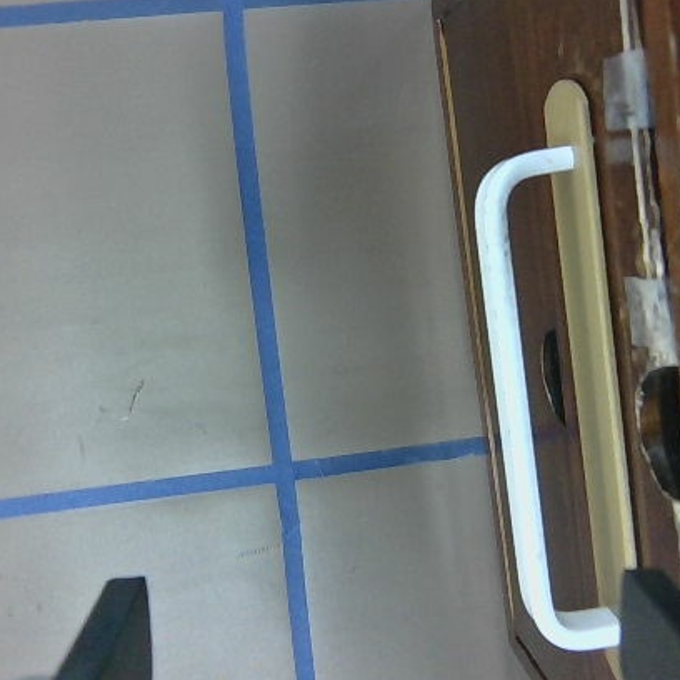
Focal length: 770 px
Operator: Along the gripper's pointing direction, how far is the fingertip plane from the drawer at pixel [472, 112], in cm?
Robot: Roughly 21.0 centimeters.
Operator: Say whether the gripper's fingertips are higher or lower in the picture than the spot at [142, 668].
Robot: Higher.
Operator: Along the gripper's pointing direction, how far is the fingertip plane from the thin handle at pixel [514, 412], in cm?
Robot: Roughly 10.2 centimeters.
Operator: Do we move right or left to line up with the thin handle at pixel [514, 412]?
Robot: Right.
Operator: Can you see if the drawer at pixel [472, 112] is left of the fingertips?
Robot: No.
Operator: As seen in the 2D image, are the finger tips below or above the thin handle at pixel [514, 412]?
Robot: Below.
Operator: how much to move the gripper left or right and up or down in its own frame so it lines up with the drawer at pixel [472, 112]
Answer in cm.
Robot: Right: 5.6 centimeters, up: 12.7 centimeters.
